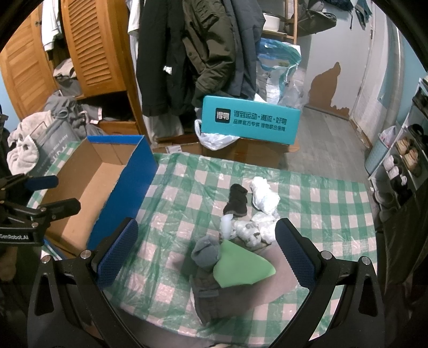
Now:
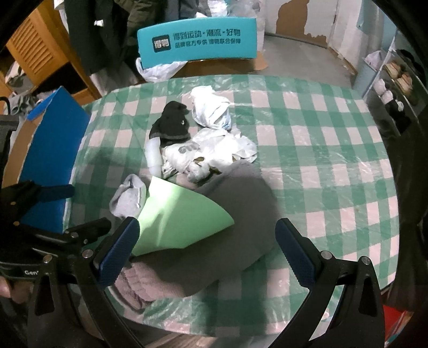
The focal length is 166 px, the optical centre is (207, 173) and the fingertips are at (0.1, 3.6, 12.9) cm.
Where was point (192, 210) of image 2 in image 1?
[256, 264]
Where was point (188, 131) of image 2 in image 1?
[247, 210]
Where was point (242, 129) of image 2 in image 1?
[280, 214]
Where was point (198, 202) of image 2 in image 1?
[259, 261]
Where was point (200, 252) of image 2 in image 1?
[253, 288]
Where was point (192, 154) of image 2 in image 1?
[253, 230]
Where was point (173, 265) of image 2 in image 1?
[238, 294]
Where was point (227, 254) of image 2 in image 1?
[268, 290]
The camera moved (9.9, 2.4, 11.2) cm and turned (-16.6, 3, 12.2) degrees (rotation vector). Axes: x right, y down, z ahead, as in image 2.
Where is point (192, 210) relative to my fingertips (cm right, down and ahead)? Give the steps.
Match in image 1: (256, 264)
Lens distortion: too large to triangulate
Estimated depth ≈ 14.3 cm
Right of the camera = (x − centre x) × depth ÷ focal length = (192 − 207) × 14.3 ÷ 166 = -1.3 cm
Down from the camera = (y − centre y) × depth ÷ focal length = (210 − 173) × 14.3 ÷ 166 = 3.2 cm
From the fingertips = (right, down, depth) − fingertips = (-1.3, 3.2, 14.3) − (0.1, 3.6, 12.9) = (-1.4, -0.4, 1.4) cm
Is that point where the fingertips would close? maybe
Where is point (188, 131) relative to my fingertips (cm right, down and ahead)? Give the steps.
Match in image 1: (247, 210)
Lens distortion: small
Corrected for the turn = (247, 210) rotated by (16.6, -3, -12.2) degrees = (239, 153)
Parallax in x = 239 − 188 = 51 px
Pixels from centre = 239 − 207 = 32 px
Depth = (focal length × move right − pixels from centre × move ahead) ÷ parallax = (166 × 9.9 − 32 × 11.2) ÷ 51 = (1643.4 − 358.4) ÷ 51 = 1285 ÷ 51 = 25.2 cm
Right of the camera ≈ -2.9 cm
Down from the camera ≈ -6.5 cm
From the fingertips = (right, down, depth) − fingertips = (-2.9, -6.5, 25.2) − (0.1, 3.6, 12.9) = (-3.0, -10.1, 12.3) cm
Is that point where the fingertips would close? no
